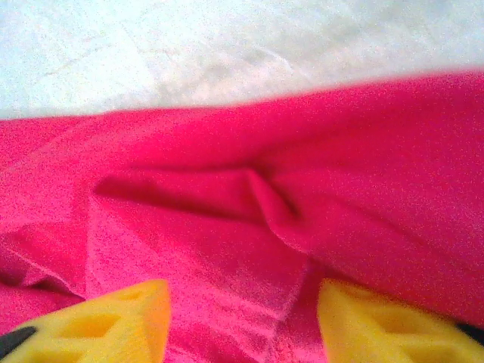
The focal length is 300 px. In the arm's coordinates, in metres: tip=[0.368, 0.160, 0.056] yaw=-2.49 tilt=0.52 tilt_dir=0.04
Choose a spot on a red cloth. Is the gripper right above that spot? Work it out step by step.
Red cloth: at (240, 204)
Going straight down, the gripper lands at: (259, 276)
Error right in the picture ≈ -0.008 m
Error up in the picture ≈ 0.024 m
Picture right, in the arm's axes = (cos(yaw), sin(yaw)) = (cos(-2.49), sin(-2.49)) = (-0.795, -0.606)
Picture up, in the arm's axes = (-sin(yaw), cos(yaw)) = (0.606, -0.795)
Move = error right × picture right + error up × picture up = -0.008 × (-0.795, -0.606) + 0.024 × (0.606, -0.795) = (0.021, -0.014) m
Target = tip + move = (0.368, 0.160) + (0.021, -0.014) = (0.389, 0.146) m
Distance to move = √(0.021² + (-0.014)²) = 0.025 m
Lined up (within 0.02 m)? 0.025 ≥ 0.02, so no
